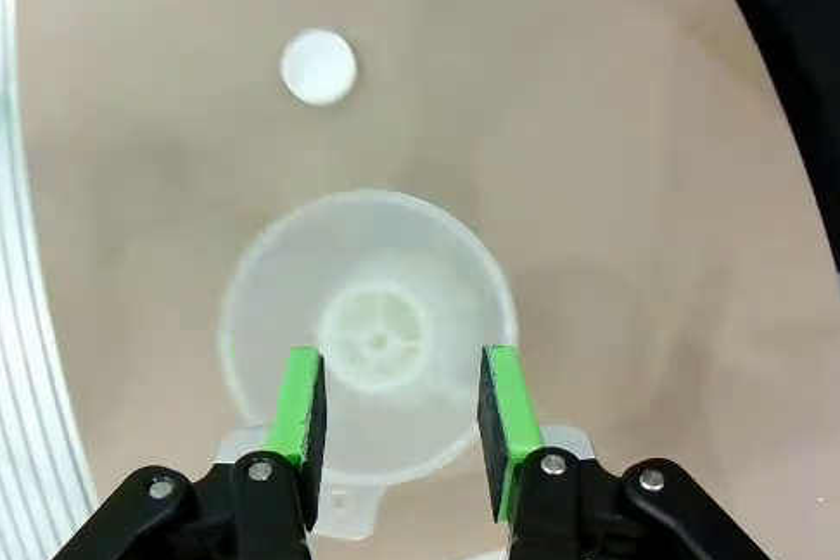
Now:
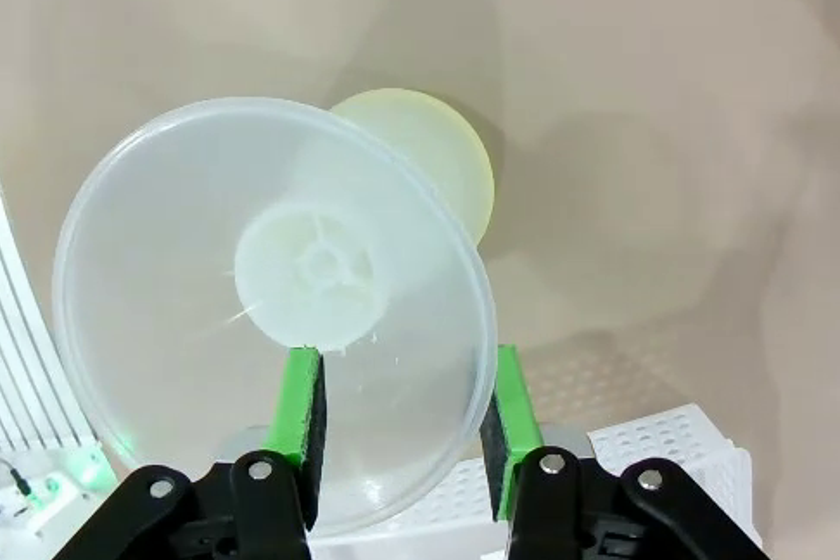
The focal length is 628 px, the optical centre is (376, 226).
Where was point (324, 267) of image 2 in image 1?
[388, 322]
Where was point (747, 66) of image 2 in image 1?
[668, 219]
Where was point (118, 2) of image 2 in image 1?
[175, 175]
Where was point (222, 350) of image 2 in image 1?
hidden
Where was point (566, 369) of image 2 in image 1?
hidden
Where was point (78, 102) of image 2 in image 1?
[133, 254]
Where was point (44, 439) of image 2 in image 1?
out of view
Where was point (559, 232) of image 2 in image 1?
[530, 358]
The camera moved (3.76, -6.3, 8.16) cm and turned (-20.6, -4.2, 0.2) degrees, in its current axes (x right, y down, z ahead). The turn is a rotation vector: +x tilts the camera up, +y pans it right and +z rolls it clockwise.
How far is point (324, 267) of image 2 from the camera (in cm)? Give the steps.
In image 1: (388, 322)
Lens distortion: small
With the camera's turn undone = (388, 322) rotated by (20.6, 4.2, -0.2) degrees = (435, 93)
Shift in y = 93 − 267 = -174 px
Pixels from centre = 93 − 226 = -133 px
Depth = (focal length × move down − pixels from centre × move ahead) ÷ shift = (628 × (-6.3) − (-133) × 8.16) ÷ (-174) = (-3956.4 − (-1085.28)) ÷ (-174) = -2871.12 ÷ (-174) = 16.5 cm
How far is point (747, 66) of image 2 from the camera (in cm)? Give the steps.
In image 1: (668, 219)
Lens distortion: too large to triangulate
Estimated depth ≈ 28.8 cm
